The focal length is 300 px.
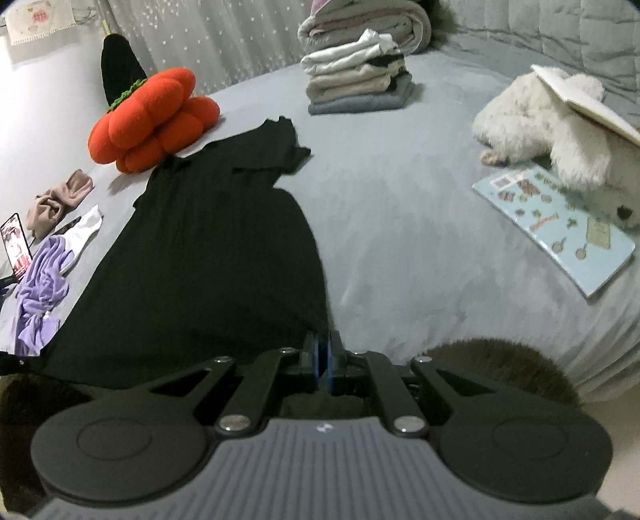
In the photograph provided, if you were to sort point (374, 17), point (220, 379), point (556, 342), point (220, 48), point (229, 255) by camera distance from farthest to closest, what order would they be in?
1. point (220, 48)
2. point (374, 17)
3. point (229, 255)
4. point (556, 342)
5. point (220, 379)

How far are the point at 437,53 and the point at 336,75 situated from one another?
1.905 ft

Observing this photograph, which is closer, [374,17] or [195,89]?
[374,17]

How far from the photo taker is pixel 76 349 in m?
0.254

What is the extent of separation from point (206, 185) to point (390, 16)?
94.5 cm

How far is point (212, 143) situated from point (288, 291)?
0.505 metres

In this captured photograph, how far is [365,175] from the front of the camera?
0.335 m

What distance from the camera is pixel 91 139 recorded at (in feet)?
1.831

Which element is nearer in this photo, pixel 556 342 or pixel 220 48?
pixel 556 342

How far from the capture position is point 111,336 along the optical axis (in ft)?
0.837

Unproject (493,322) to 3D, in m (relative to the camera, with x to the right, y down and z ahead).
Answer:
(0.112, 0.037, 0.170)

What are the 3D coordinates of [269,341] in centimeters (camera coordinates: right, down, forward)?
(-3.9, 5.5, 20.8)

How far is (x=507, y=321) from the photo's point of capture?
0.167 m

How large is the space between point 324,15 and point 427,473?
1203 mm

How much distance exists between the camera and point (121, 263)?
1.156ft

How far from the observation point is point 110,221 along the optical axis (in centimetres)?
50.3

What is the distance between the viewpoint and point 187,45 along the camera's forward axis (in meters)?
1.838

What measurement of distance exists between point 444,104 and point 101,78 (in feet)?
9.490

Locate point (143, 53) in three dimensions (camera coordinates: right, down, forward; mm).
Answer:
(-1622, -1918, 1789)

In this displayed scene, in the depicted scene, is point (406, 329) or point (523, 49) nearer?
point (406, 329)

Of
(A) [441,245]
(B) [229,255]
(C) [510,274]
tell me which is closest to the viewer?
(C) [510,274]

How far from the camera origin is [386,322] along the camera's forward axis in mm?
196

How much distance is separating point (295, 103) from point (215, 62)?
6.739 ft
